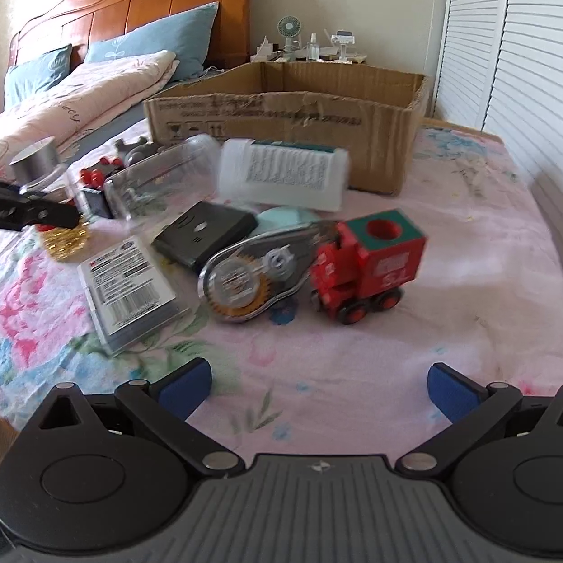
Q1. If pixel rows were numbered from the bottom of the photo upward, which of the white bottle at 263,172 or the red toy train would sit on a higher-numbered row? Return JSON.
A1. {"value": "the white bottle"}

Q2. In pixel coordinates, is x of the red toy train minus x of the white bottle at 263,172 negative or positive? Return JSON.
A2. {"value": "positive"}

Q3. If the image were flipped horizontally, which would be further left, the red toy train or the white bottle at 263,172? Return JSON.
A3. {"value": "the red toy train"}

